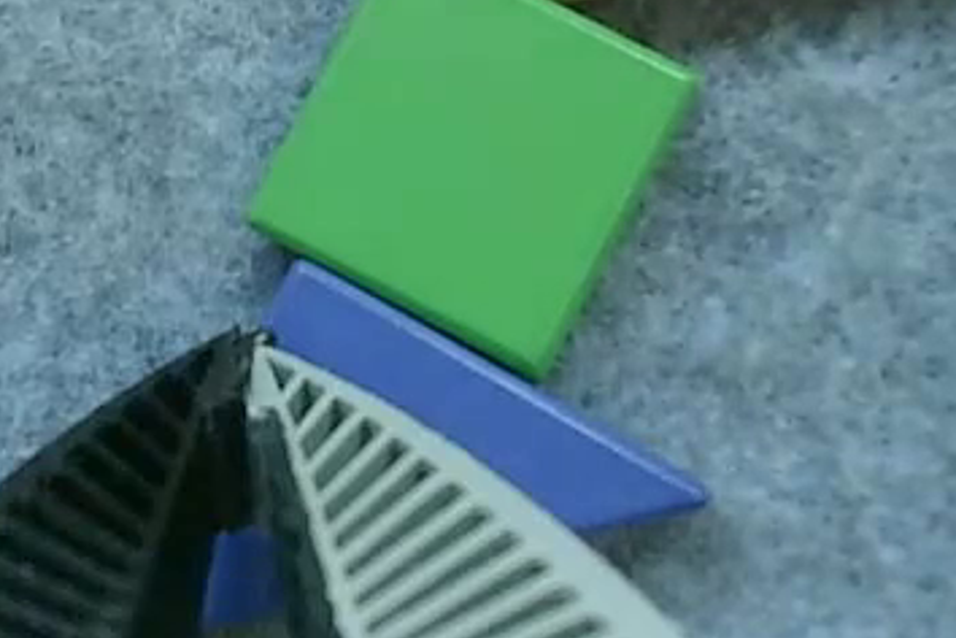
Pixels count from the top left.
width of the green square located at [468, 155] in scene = 3.4 cm
